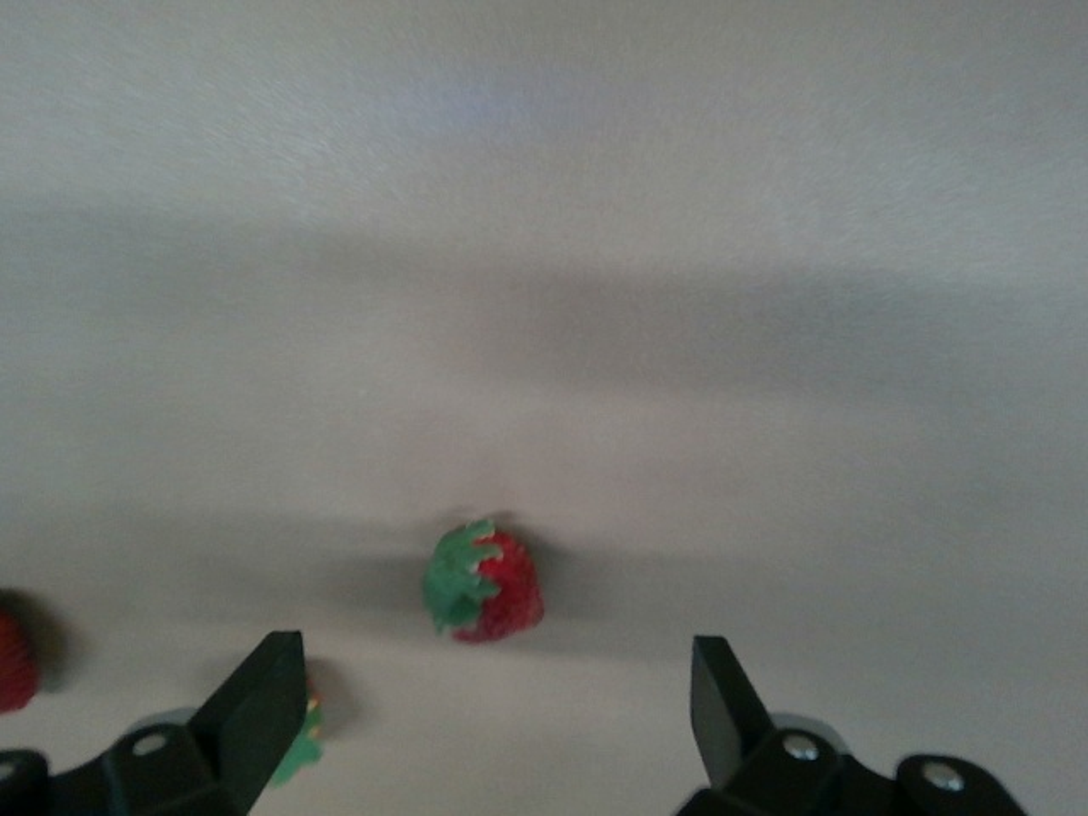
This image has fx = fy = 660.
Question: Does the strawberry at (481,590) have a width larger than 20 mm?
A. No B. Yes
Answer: B

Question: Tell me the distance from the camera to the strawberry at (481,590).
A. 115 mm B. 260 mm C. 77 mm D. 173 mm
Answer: D

